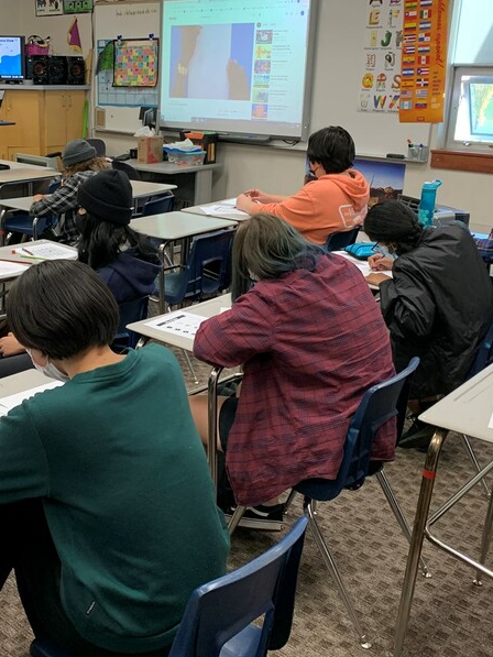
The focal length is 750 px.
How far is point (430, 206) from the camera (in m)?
4.133
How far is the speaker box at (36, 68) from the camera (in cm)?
760.2
